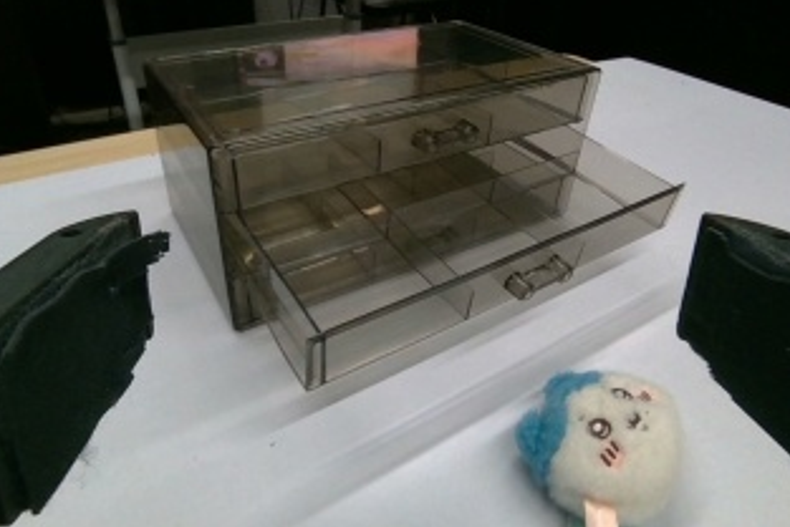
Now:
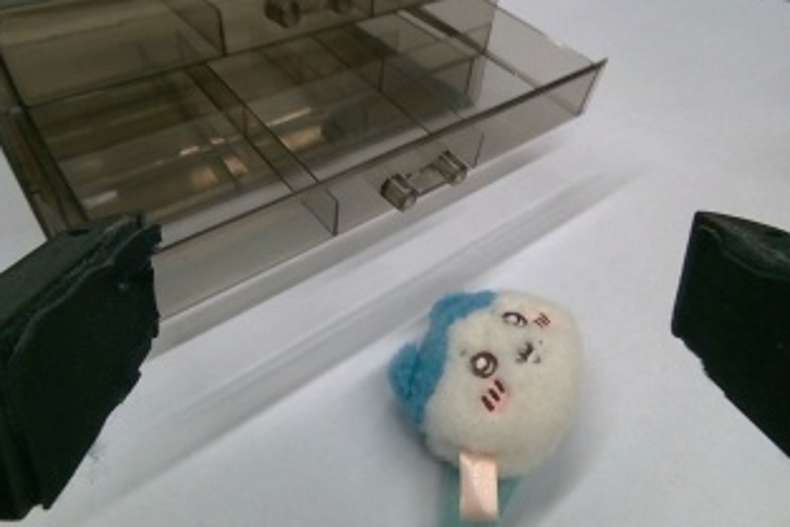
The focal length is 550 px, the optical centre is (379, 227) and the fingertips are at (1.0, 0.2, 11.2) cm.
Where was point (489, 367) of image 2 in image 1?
[604, 430]
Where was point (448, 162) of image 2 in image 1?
[557, 264]
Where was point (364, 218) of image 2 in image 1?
[490, 305]
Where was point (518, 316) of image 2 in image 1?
[624, 392]
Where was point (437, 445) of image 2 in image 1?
[562, 494]
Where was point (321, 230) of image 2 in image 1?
[455, 314]
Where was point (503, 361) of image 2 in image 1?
[616, 427]
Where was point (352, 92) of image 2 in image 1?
[467, 203]
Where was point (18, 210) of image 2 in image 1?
[197, 285]
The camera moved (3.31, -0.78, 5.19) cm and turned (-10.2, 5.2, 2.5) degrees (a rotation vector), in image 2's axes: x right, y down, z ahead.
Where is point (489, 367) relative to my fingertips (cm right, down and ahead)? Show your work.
In image 1: (604, 430)
Lens distortion: small
With the camera's turn undone = (604, 430) rotated by (10.2, -5.2, -2.5) degrees = (545, 312)
Disparity in x = 545 - 489 = 56 px
Pixels from centre = 545 - 379 = 166 px
Depth = (focal length * move right - pixels from centre * move ahead) / disparity = (550 * 3.31 - 166 * 5.19) / 56 = (1820.5 - 861.54) / 56 = 958.96 / 56 = 17.1 cm
Right of the camera = (x - centre x) * depth / focal length = (489 - 379) * 17.1 / 550 = 3.4 cm
Down from the camera = (y - centre y) * depth / focal length = (367 - 227) * 17.1 / 550 = 4.4 cm
From the fingertips = (right, down, depth) - fingertips = (3.4, 4.4, 17.1) - (1.0, 0.2, 11.2) = (2.4, 4.2, 5.9) cm
Is that point where the fingertips would close? no
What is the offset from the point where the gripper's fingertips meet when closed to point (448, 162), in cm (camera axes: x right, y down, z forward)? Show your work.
In image 1: (557, 264)
Lens distortion: small
With the camera's turn undone = (557, 264) rotated by (10.2, -5.2, -2.5) degrees = (503, 159)
Disparity in x = 503 - 448 = 55 px
Pixels from centre = 503 - 379 = 124 px
Depth = (focal length * move right - pixels from centre * move ahead) / disparity = (550 * 3.31 - 124 * 5.19) / 55 = (1820.5 - 643.56) / 55 = 1176.94 / 55 = 21.4 cm
Right of the camera = (x - centre x) * depth / focal length = (448 - 379) * 21.4 / 550 = 2.7 cm
Down from the camera = (y - centre y) * depth / focal length = (162 - 227) * 21.4 / 550 = -2.5 cm
From the fingertips = (right, down, depth) - fingertips = (2.7, -2.5, 21.4) - (1.0, 0.2, 11.2) = (1.7, -2.7, 10.2) cm
Is that point where the fingertips would close? no
